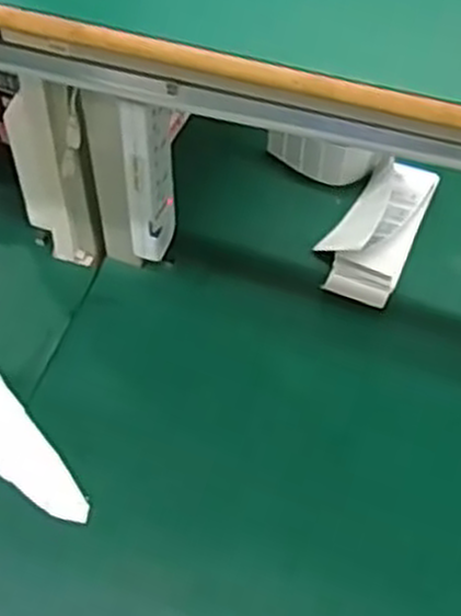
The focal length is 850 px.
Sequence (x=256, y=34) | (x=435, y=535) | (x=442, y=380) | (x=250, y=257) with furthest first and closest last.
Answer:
(x=250, y=257), (x=442, y=380), (x=435, y=535), (x=256, y=34)

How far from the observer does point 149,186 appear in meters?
0.82

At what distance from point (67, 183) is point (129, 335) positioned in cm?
17.7

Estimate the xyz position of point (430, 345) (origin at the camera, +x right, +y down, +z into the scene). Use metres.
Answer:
(0.213, 0.039, 0.906)

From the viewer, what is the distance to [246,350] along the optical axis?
35.19 inches

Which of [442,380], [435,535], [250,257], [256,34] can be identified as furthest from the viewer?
[250,257]

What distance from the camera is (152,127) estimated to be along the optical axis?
0.77 metres

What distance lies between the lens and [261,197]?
104.1 centimetres

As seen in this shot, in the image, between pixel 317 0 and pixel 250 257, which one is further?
pixel 250 257

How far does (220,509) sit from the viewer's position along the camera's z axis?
80.6 centimetres

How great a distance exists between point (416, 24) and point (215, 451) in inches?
17.31

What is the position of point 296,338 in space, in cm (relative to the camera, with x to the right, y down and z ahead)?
(6.9, 3.1, 90.0)

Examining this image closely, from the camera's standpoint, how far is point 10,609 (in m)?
0.74

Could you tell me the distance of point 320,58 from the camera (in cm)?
58.5

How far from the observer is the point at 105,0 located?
555mm

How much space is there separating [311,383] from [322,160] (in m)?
0.30

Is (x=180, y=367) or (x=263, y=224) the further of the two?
(x=263, y=224)

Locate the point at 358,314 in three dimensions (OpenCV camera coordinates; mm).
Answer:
(140, 6, 930)

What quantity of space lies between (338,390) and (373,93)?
1.394 ft

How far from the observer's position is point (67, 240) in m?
0.95

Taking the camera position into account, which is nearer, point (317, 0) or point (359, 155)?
point (317, 0)

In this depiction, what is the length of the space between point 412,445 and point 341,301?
18.9cm

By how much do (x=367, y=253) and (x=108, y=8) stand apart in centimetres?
48.6
